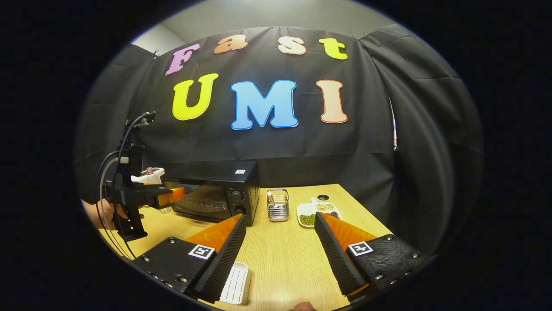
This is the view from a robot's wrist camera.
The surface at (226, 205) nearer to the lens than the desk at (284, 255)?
No.
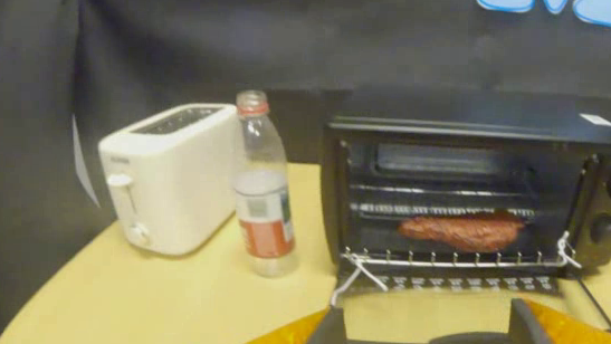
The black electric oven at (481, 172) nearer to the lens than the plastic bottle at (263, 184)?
No.
